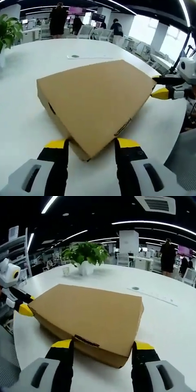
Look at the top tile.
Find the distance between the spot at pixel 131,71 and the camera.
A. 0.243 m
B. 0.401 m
A

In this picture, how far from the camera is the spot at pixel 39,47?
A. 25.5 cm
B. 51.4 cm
B

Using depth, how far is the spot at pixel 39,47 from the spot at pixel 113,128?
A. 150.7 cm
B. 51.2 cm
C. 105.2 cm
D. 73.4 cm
D

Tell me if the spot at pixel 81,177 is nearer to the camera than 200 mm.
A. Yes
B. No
A

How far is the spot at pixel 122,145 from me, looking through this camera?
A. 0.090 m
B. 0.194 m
A

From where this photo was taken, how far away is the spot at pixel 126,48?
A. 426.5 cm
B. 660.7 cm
A

